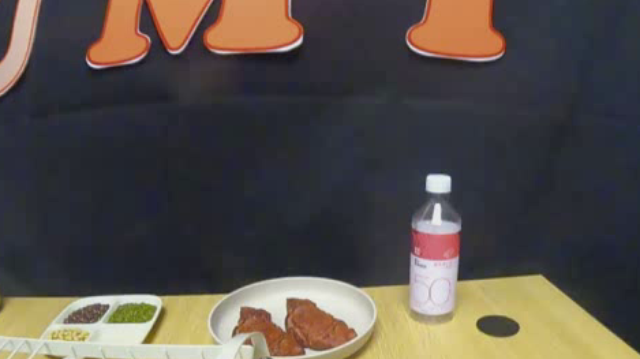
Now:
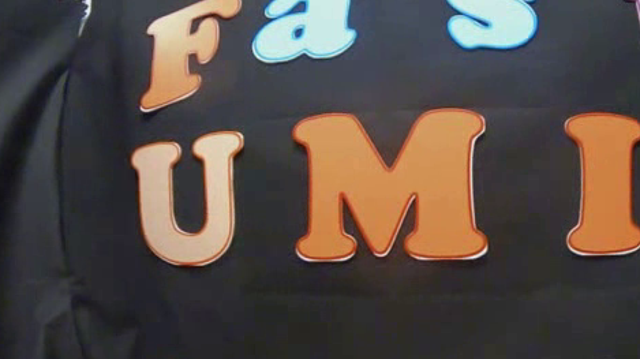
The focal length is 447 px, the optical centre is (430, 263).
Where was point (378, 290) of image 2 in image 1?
[172, 94]
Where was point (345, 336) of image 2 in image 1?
[131, 161]
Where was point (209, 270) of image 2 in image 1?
[5, 102]
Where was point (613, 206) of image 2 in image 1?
[468, 8]
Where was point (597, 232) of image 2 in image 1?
[445, 32]
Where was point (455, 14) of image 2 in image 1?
out of view
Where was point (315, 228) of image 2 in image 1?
[109, 31]
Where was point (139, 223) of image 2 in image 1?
out of view
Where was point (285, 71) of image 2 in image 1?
out of view
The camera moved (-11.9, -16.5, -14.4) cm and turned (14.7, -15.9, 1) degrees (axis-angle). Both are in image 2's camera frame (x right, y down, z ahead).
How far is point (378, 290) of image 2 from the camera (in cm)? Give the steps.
Same point in image 1: (172, 94)
Lens distortion: too large to triangulate
Depth by eye ~ 79.8 cm
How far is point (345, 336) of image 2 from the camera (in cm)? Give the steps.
Same point in image 1: (131, 161)
Lens distortion: too large to triangulate
Depth by eye ~ 80.8 cm
